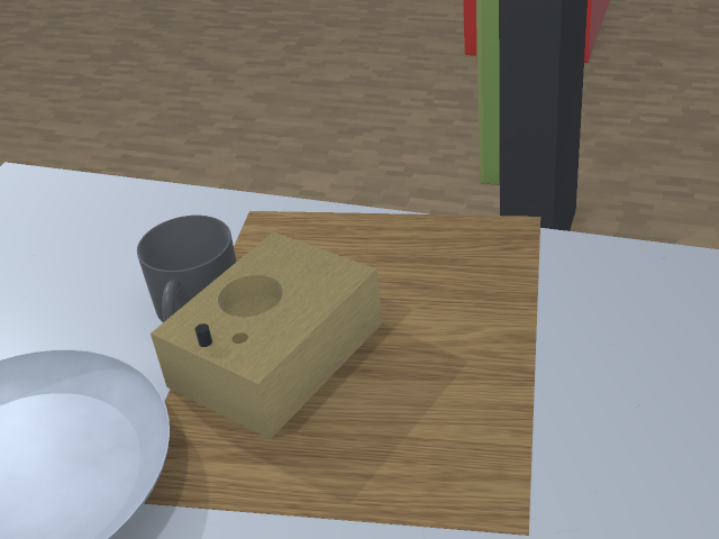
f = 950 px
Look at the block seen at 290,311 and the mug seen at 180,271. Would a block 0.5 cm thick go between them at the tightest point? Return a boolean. True
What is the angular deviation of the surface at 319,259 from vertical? 90 deg
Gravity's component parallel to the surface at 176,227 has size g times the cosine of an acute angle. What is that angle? 0 deg
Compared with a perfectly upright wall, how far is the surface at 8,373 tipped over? 46 deg
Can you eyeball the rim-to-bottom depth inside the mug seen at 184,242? 5.8 cm
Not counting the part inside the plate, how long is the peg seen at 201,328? 1.4 cm
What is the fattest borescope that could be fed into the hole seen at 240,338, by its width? 1.2 cm
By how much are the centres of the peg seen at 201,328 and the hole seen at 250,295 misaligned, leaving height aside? 5.7 cm
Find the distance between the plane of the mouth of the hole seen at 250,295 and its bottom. 2.0 cm
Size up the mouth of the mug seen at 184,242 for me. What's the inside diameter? 7.4 cm
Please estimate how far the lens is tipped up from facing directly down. 52 deg
